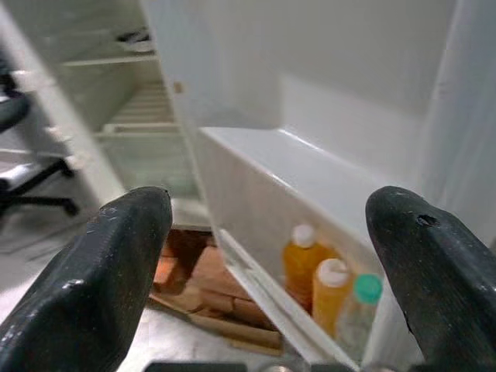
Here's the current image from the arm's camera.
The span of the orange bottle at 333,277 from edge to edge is 1.7in.
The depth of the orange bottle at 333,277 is 16.5in.
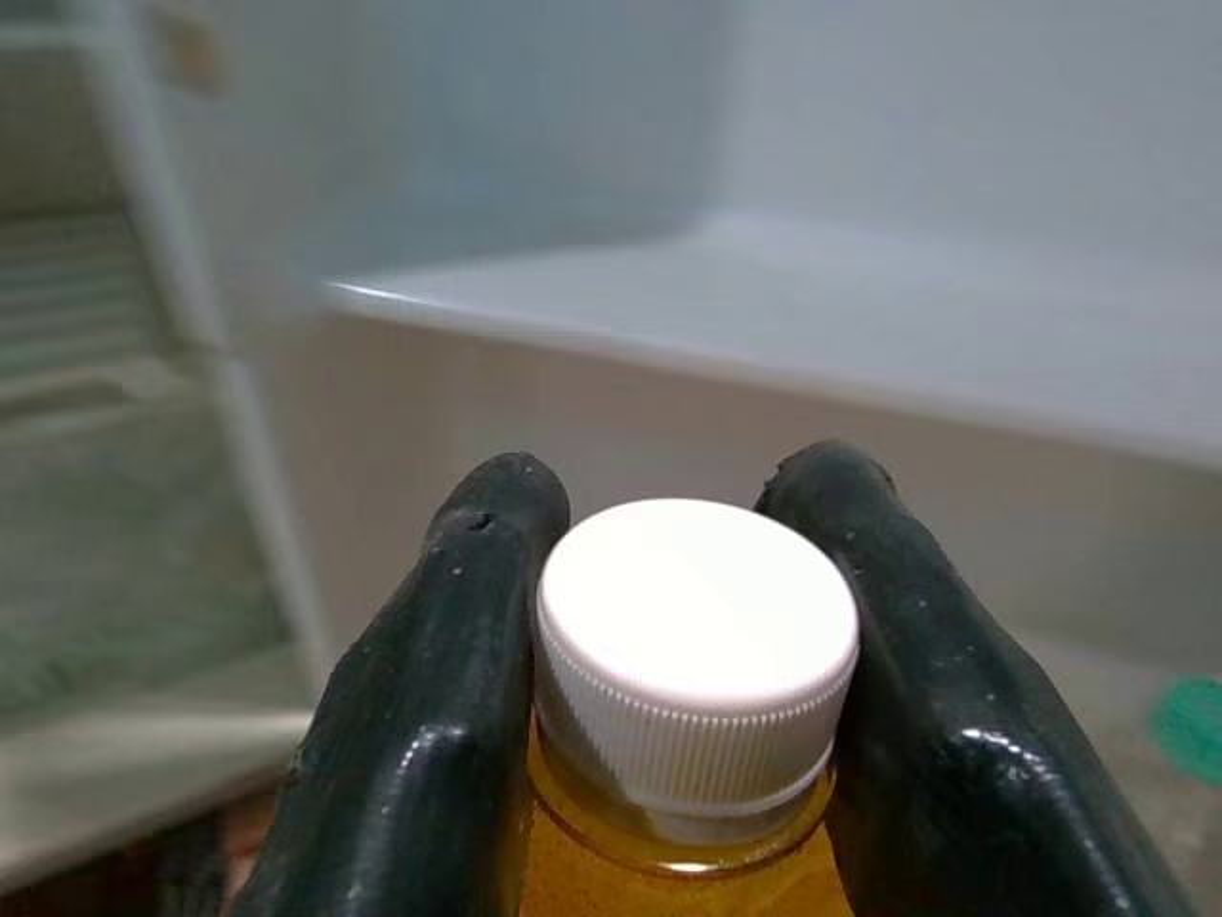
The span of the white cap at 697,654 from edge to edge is 1.0in.
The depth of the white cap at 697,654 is 2.4in.
